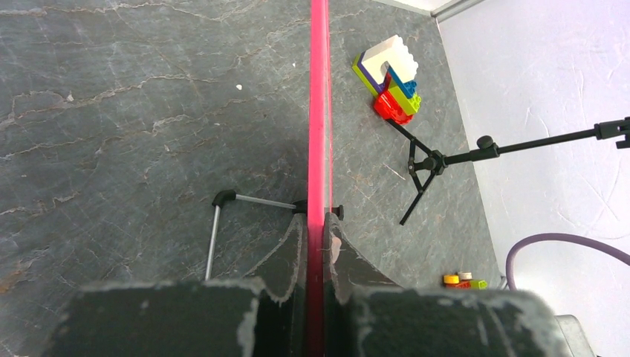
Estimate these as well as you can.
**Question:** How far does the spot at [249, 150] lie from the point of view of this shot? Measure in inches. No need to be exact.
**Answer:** about 14 in

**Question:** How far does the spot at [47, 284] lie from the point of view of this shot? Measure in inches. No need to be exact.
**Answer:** about 9 in

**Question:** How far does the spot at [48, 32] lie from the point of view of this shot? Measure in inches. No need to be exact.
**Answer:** about 10 in

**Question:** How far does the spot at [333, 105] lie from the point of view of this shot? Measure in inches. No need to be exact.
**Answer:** about 18 in

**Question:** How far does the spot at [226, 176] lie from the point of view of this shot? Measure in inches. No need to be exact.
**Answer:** about 13 in

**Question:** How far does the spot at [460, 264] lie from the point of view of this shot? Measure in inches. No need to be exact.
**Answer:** about 27 in

